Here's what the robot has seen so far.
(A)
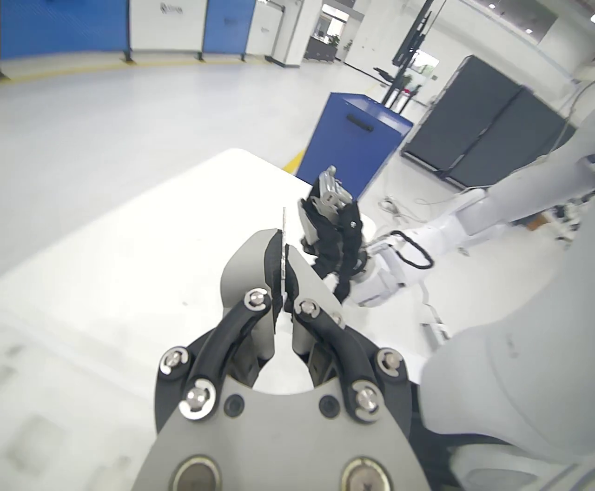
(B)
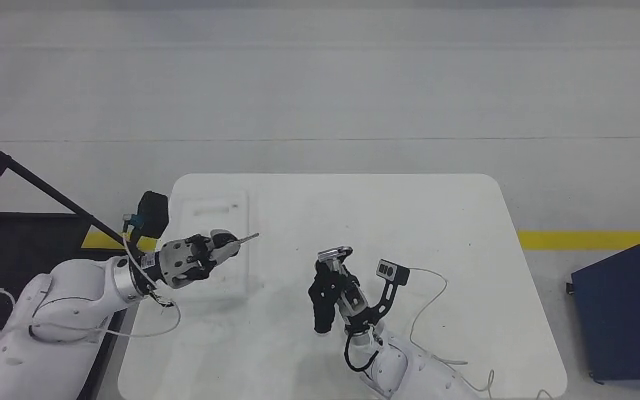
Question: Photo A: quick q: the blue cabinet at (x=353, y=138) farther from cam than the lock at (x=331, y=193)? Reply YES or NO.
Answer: YES

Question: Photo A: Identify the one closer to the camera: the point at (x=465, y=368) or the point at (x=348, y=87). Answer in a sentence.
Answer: Of the point at (x=465, y=368) and the point at (x=348, y=87), the shallower in depth is the point at (x=465, y=368).

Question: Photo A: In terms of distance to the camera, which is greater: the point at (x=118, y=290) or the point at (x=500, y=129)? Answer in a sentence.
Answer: For the point at (x=118, y=290) versus the point at (x=500, y=129), the deeper object is the point at (x=500, y=129).

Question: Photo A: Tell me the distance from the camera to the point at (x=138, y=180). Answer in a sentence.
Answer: The estimated depth of the point at (x=138, y=180) from the camera is 139.4 centimeters.

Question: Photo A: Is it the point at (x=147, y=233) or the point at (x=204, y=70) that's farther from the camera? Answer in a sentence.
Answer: When the point at (x=147, y=233) and the point at (x=204, y=70) are compared by camera distance, the farther is the point at (x=204, y=70).

